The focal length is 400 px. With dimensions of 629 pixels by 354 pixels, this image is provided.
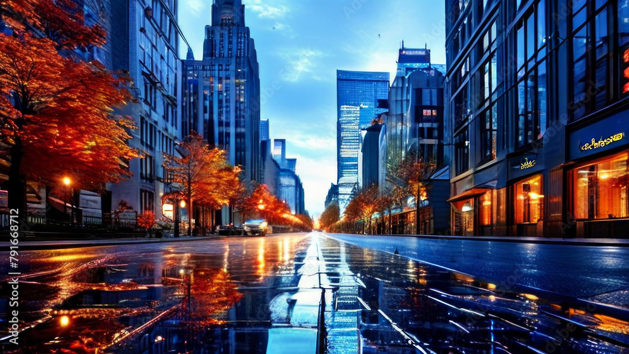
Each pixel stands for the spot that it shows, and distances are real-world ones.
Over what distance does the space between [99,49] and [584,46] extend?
37.9m

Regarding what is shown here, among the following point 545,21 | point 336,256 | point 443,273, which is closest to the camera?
point 443,273

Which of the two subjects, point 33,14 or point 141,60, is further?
point 141,60

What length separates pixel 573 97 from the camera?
22.5 m

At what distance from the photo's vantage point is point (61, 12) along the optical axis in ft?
59.6

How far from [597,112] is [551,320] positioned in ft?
69.8

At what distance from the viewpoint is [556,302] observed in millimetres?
3570

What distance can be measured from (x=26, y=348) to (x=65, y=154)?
17737mm

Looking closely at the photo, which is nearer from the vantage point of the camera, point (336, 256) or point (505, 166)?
point (336, 256)

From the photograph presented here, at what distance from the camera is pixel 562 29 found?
23.6m

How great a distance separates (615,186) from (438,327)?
70.1 ft

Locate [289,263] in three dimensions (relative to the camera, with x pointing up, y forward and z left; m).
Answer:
(-1.67, 7.82, 0.49)

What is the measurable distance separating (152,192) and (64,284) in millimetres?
46296

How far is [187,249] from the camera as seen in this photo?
43.5ft

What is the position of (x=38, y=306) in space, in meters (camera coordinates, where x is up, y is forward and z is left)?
(-1.04, 3.24, 2.22)

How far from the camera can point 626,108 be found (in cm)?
1794

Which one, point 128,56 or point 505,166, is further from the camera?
point 128,56

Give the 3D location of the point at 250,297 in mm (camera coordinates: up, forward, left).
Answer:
(-1112, 3723, 588)

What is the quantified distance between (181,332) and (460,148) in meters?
45.2

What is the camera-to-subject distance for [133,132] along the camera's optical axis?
41.6 meters

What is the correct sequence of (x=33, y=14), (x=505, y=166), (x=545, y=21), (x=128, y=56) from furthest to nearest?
1. (x=128, y=56)
2. (x=505, y=166)
3. (x=545, y=21)
4. (x=33, y=14)

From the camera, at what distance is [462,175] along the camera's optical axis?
42.3 metres

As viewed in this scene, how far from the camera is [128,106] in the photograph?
40906mm
